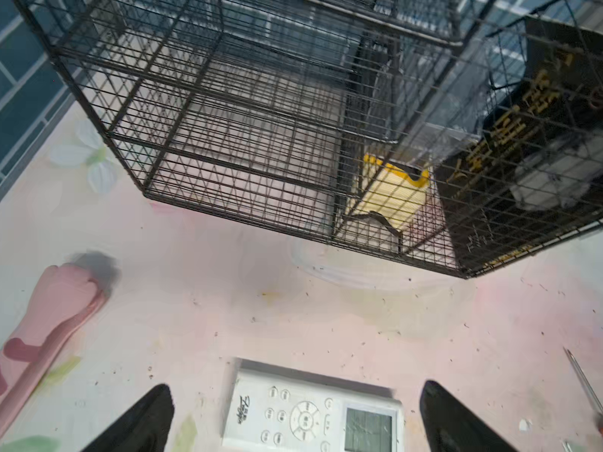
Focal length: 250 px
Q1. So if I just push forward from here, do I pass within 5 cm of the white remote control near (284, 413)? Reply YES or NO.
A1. NO

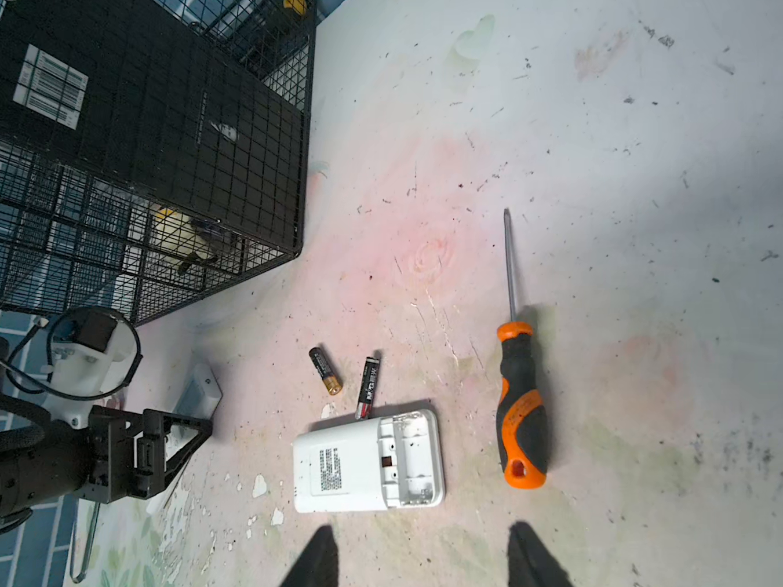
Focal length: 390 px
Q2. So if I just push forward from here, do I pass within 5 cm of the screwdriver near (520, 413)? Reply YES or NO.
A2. NO

